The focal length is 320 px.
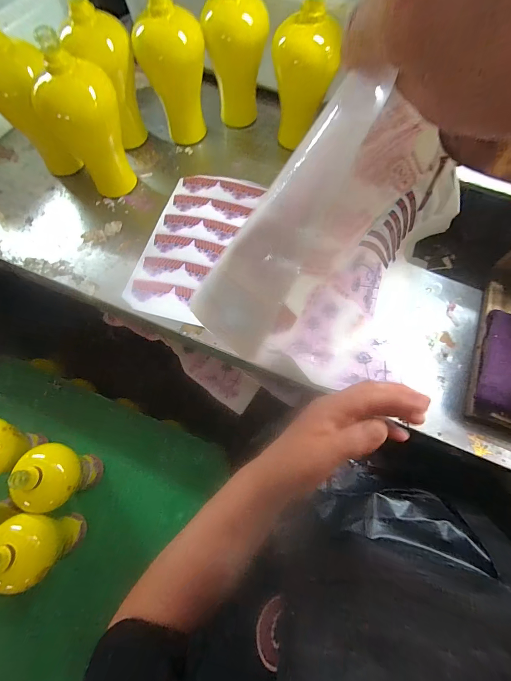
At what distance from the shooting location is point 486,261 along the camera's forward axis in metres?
0.50

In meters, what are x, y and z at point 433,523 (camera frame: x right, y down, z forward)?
(0.197, 0.202, 0.353)

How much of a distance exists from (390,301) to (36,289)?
83.0cm

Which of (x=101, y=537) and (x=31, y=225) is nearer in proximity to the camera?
(x=31, y=225)

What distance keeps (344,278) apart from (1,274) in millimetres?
831

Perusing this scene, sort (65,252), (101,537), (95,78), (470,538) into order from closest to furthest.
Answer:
(470,538) < (95,78) < (65,252) < (101,537)

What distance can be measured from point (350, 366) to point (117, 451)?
1.837 ft

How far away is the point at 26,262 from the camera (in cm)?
52.4

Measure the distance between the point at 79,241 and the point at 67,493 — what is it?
17.00 inches

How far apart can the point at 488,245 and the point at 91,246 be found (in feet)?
2.09

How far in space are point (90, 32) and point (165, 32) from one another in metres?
0.11

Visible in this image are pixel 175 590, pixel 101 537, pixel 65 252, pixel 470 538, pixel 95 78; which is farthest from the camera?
pixel 101 537

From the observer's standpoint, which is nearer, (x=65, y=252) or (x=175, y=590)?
(x=175, y=590)

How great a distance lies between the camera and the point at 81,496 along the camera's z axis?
674 mm

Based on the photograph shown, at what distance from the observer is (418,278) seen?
1.619ft

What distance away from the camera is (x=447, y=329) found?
1.523 ft

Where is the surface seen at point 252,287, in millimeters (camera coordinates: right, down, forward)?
(-3, -40, 239)

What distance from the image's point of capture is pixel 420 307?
47.8cm

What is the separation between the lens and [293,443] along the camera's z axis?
11.25 inches

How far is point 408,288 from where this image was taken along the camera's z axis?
0.49 meters

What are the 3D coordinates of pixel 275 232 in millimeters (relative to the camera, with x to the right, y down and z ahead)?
(13, -71, 210)

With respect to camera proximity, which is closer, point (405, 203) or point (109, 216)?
point (405, 203)

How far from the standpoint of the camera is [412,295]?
19.09 inches
